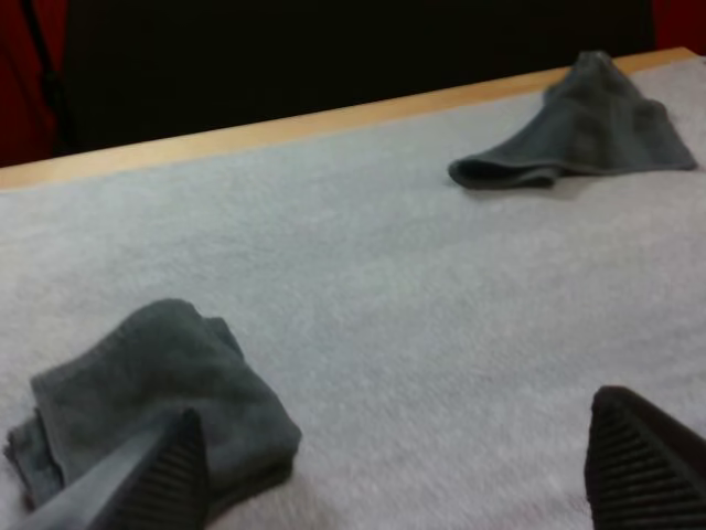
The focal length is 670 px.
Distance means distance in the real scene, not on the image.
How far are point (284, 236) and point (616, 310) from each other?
29.7 centimetres

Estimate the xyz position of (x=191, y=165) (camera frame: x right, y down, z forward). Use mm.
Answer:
(-188, -121, 727)

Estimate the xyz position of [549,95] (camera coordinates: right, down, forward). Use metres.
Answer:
(0.212, -0.210, 0.779)

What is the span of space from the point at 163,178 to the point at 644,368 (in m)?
0.498

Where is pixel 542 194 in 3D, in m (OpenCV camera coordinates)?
(0.172, -0.081, 0.658)

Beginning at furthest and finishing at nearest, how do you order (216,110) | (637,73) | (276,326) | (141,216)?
1. (216,110)
2. (637,73)
3. (141,216)
4. (276,326)

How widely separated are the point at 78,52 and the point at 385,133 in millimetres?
753

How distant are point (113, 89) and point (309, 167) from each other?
670 millimetres

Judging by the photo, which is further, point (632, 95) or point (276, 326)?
point (632, 95)

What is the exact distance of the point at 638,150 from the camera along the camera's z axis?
69.8 cm

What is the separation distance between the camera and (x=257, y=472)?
410 millimetres

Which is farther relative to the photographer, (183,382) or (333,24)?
(333,24)

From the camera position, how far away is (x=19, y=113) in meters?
1.135

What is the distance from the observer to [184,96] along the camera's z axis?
1.218m

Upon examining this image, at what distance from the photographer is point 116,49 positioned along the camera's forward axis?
1217 millimetres

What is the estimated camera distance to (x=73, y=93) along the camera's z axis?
121.2 centimetres

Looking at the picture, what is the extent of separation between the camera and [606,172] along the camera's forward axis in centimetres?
67.6

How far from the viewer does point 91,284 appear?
1.931 feet

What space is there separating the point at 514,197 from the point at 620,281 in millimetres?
142

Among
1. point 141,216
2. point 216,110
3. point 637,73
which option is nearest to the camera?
point 141,216

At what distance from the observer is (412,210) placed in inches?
25.56

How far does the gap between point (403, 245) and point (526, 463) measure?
0.239 metres

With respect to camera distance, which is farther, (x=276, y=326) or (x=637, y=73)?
(x=637, y=73)
